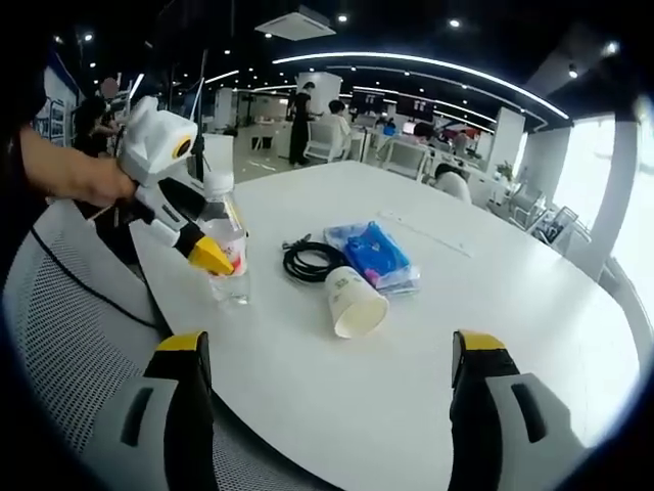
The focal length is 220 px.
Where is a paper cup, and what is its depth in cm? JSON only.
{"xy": [358, 307], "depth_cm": 24.5}
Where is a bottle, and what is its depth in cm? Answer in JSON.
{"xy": [219, 220], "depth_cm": 19.9}
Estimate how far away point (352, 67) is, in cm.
416.7
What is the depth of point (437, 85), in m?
3.93
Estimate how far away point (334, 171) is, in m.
0.95
